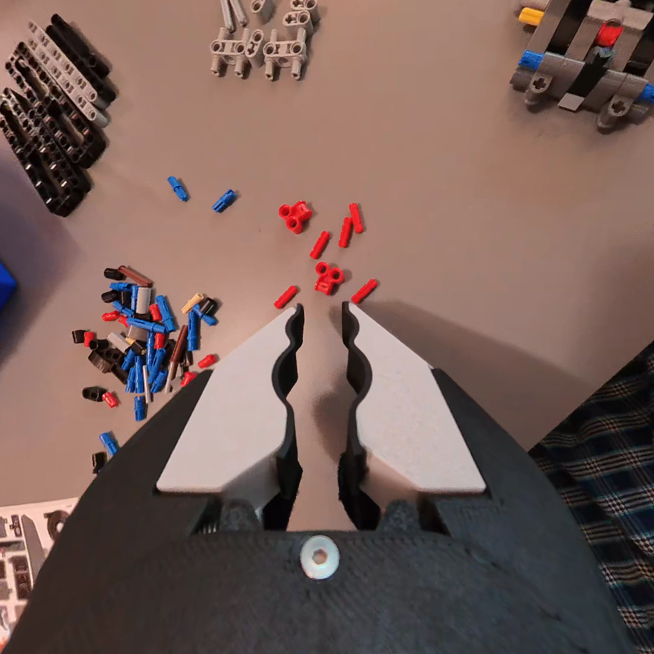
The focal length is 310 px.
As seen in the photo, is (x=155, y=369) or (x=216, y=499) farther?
(x=155, y=369)

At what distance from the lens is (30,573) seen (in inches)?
8.36

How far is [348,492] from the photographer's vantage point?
0.164 meters

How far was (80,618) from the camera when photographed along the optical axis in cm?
4.1

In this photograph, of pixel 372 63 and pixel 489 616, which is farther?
pixel 372 63

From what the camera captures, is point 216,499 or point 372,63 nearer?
point 216,499

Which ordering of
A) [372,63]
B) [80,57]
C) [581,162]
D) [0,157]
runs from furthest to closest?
[0,157], [80,57], [372,63], [581,162]

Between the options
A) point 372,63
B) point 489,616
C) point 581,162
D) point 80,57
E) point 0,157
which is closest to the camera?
point 489,616

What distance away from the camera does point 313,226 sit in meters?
0.176

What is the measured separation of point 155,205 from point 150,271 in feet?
0.138

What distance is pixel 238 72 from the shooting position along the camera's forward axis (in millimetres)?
186

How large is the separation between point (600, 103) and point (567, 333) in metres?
0.099

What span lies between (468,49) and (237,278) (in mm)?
165

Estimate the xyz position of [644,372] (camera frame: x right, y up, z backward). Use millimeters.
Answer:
(169, -25, -169)

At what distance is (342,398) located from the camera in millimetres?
168

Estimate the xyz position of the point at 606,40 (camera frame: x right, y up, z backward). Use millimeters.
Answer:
(119, 122, -141)

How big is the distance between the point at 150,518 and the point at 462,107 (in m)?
0.204

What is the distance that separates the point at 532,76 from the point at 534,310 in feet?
0.339

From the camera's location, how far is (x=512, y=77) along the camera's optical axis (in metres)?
0.148

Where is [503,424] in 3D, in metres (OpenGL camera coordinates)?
(0.084, -0.047, -0.149)

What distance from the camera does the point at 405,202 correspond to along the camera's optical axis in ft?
0.543

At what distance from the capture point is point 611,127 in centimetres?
14.5

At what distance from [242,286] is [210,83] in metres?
0.126
